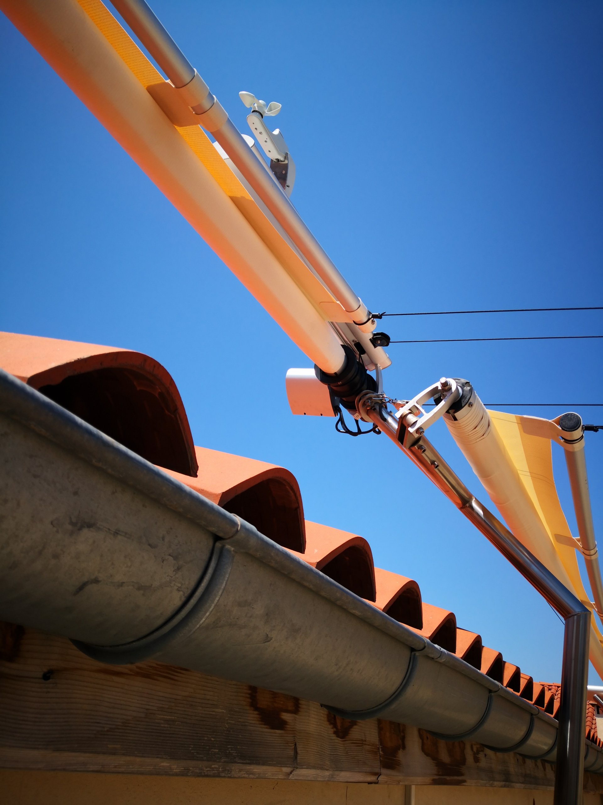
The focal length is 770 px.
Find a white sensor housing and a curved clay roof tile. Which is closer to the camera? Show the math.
White sensor housing: pixel (307, 394), depth ≈ 182.5 cm
Curved clay roof tile: pixel (252, 493), depth ≈ 108.5 cm
Compare the depths: 108.5 < 182.5
Closer: curved clay roof tile
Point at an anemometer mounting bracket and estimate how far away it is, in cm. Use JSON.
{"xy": [270, 139], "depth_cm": 153.2}
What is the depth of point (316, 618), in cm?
91.6
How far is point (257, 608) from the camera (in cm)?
85.4
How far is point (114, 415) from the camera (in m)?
0.938
